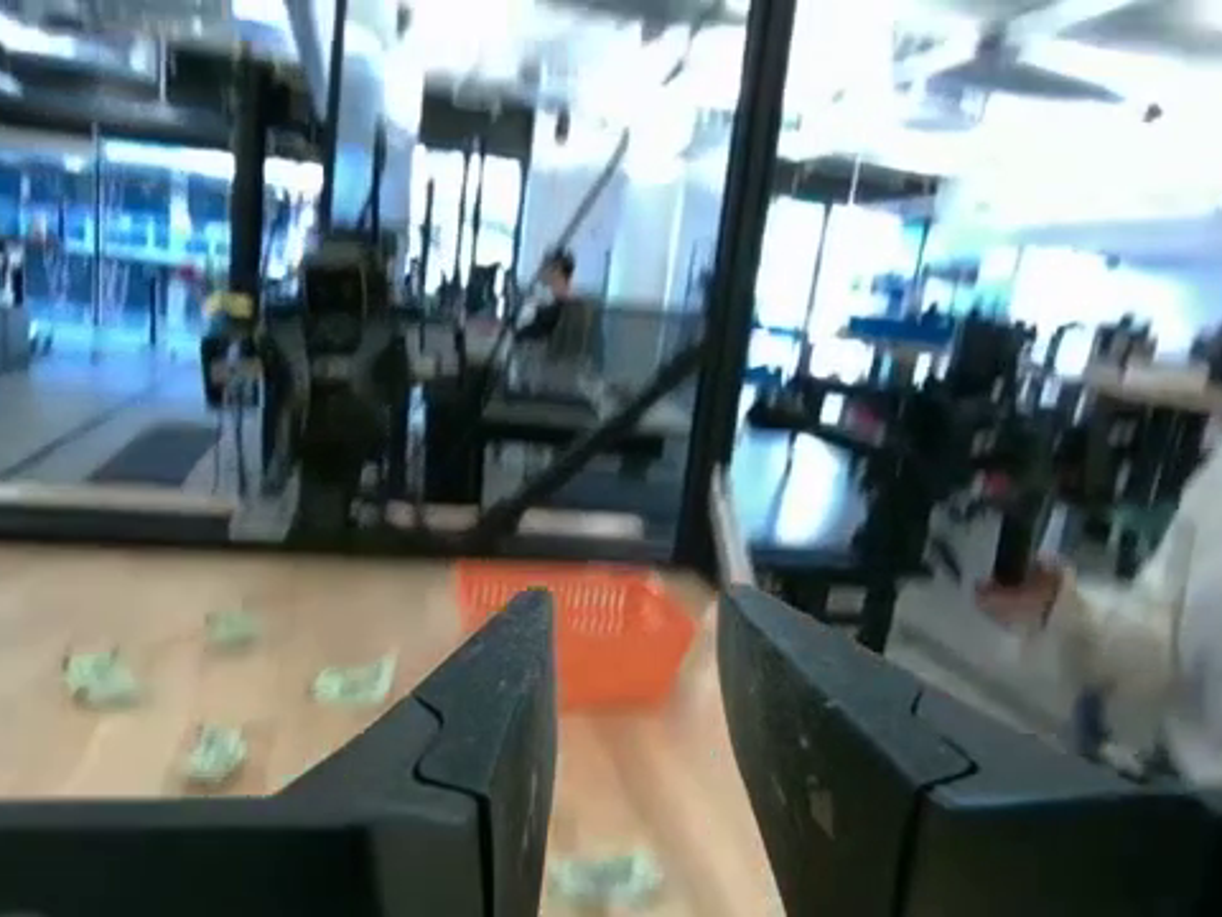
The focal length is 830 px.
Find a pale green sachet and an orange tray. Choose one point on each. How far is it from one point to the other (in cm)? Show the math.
Pale green sachet: at (352, 683), depth: about 52.8 cm
Orange tray: at (607, 663), depth: about 53.1 cm
Gap across the image: about 16.4 cm
Depth gap = 53.1 - 52.8 = 0.3 cm
Straight-line distance = sqrt(gap across the image^2 + depth gap^2) = sqrt(16.4^2 + 0.3^2) = 16.4 cm
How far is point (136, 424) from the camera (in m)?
4.550
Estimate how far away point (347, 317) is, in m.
0.589
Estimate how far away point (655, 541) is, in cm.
85.8
